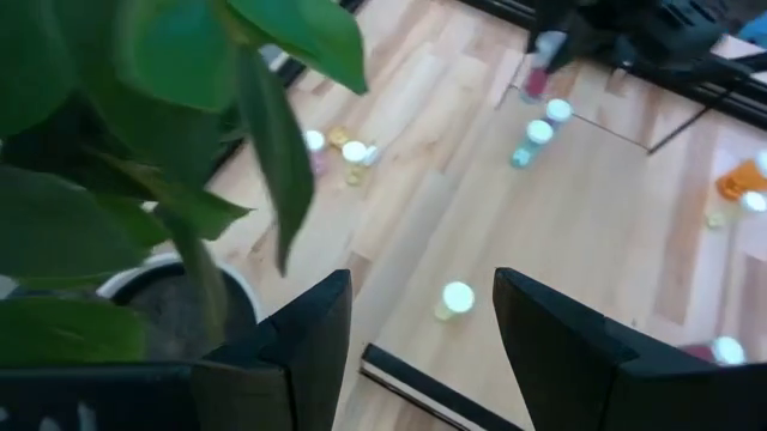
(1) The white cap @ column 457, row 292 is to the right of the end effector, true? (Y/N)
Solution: Y.
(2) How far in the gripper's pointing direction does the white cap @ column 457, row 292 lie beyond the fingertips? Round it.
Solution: 20 centimetres.
